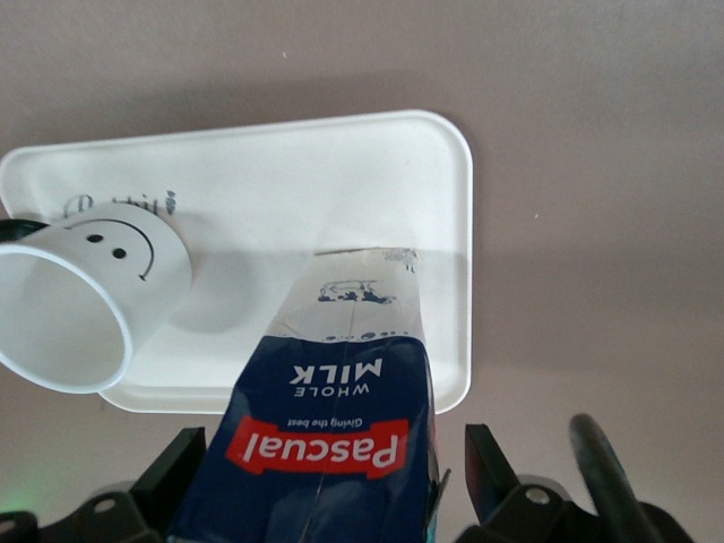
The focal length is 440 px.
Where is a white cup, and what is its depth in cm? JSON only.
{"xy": [94, 282], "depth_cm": 21.9}
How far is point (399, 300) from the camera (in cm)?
21.9
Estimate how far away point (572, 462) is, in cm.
35.7
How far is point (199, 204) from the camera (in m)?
0.286
